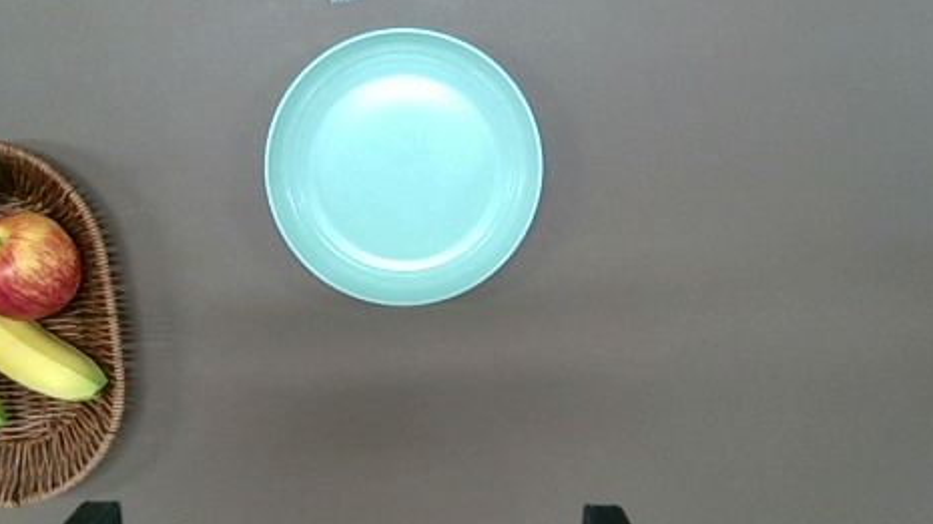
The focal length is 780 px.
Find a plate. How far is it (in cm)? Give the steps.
Position in the image: (404, 159)
Endpoints: (265, 166), (542, 166)
Size in the image = 542 - 265 = 277 px
Actual size ≈ 19.6 cm
Distance from the camera = focal length · actual size / size in the image = 780 · 19.6 / 277 = 55.2 cm
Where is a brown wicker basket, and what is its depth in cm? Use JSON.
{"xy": [51, 440], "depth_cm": 59.7}
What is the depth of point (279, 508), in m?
0.61
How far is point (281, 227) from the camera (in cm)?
55.6
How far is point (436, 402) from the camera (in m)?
0.60
